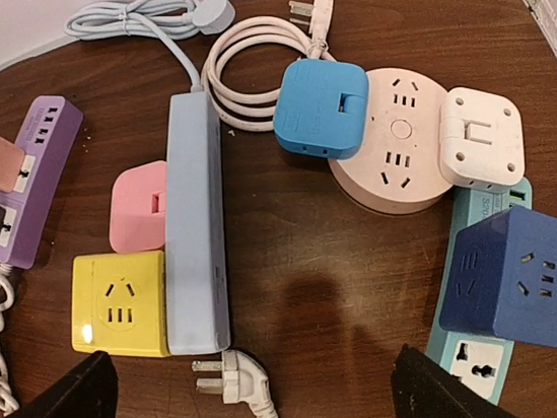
the long pale power strip @ (478, 360) vs the yellow cube socket @ (119, 290) gripper proximity	the yellow cube socket
